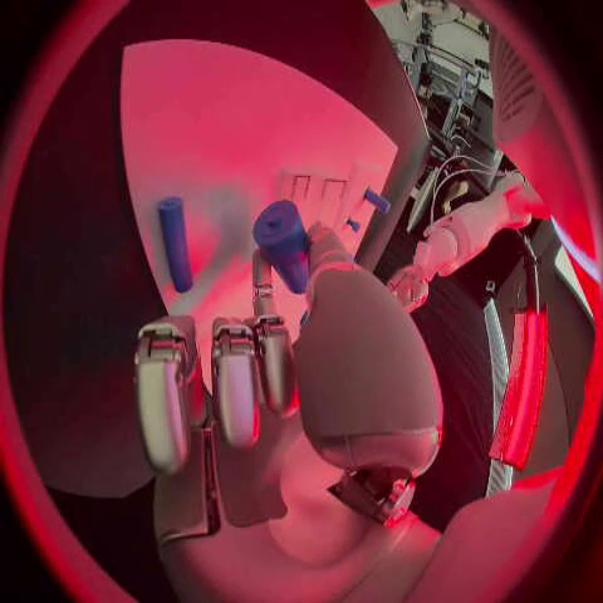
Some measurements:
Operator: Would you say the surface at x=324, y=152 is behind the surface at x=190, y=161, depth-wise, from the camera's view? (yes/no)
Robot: yes
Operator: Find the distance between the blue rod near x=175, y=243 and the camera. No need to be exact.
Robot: It's 80 mm away.
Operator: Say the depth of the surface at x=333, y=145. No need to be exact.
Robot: About 142 mm.
